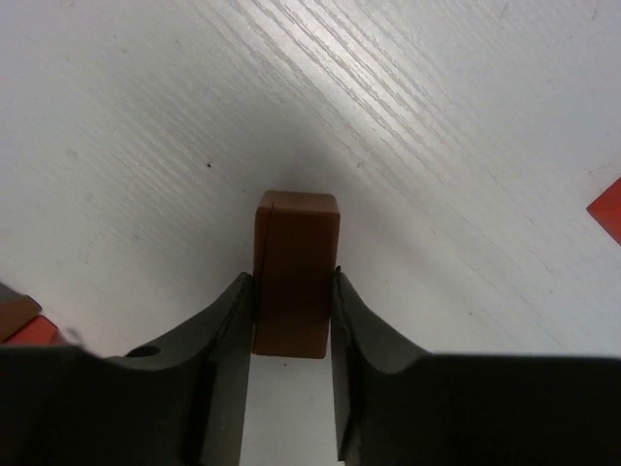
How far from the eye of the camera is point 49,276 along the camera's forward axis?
0.167m

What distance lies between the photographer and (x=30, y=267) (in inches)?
6.50

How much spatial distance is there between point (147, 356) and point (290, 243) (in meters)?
0.069

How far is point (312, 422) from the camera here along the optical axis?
0.196 metres

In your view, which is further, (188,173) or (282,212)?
(188,173)

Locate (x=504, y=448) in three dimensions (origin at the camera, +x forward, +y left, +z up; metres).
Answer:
(0.030, -0.015, -0.016)

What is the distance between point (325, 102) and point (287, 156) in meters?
0.025

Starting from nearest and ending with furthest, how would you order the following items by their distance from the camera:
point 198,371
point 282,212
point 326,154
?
1. point 198,371
2. point 282,212
3. point 326,154

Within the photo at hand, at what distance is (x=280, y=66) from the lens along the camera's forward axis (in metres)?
0.141

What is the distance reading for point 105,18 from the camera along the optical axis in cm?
13.5

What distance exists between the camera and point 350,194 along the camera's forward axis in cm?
15.8

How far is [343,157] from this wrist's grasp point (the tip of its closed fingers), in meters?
0.053

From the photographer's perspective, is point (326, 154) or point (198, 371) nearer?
point (198, 371)

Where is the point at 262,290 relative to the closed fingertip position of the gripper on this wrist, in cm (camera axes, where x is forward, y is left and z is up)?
(-1.2, 1.1, -0.2)

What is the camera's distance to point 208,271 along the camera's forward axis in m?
0.168

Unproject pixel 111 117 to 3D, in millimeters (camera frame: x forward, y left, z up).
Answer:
(146, 77, 47)

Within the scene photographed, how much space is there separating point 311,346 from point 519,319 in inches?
4.13

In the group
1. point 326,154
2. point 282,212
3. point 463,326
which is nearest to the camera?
point 282,212

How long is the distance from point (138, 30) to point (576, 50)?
0.163 meters

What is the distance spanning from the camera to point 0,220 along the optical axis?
0.158m

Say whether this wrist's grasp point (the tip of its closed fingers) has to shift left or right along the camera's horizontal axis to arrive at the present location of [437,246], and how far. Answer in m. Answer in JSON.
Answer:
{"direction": "right", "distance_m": 0.062}

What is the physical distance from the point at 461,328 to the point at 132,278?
0.504 feet

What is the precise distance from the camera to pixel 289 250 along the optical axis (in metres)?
0.132

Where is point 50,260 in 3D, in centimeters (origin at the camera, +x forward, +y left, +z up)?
(16.4, 11.4, -1.0)

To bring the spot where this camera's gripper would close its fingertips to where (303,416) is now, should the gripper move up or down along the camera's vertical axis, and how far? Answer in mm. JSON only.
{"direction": "down", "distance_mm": 75}

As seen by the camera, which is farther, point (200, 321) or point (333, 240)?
point (333, 240)
